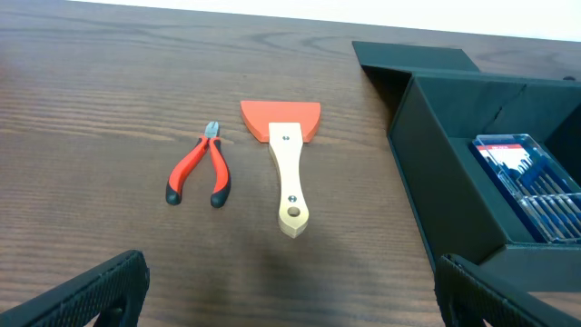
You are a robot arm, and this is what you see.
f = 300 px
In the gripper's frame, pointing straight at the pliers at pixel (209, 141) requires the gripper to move down.
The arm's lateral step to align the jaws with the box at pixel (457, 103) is 17 cm right.
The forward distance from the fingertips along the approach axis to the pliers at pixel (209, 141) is 21 cm.
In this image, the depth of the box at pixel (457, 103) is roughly 31 cm.
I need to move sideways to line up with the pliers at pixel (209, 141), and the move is 9 cm left.
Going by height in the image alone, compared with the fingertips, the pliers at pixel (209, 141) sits higher.
